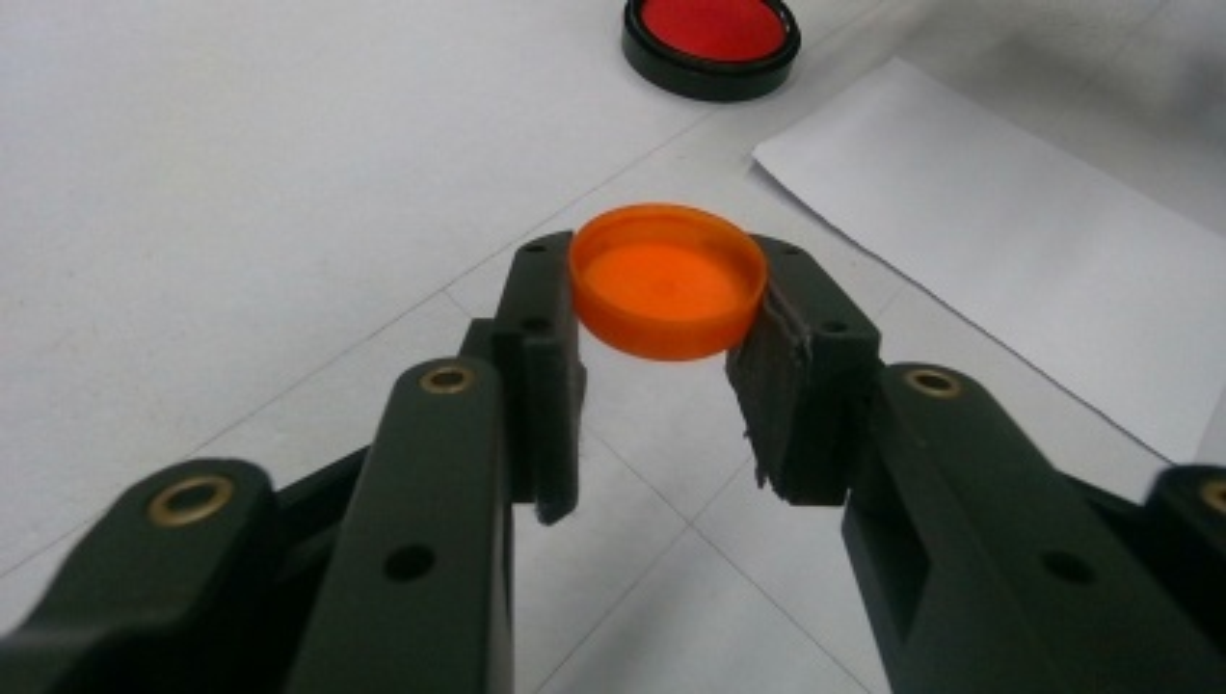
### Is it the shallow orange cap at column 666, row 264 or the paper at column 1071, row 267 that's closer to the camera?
the shallow orange cap

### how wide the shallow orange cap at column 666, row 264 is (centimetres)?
3.1 centimetres

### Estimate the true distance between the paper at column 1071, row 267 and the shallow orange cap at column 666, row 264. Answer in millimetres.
166 millimetres

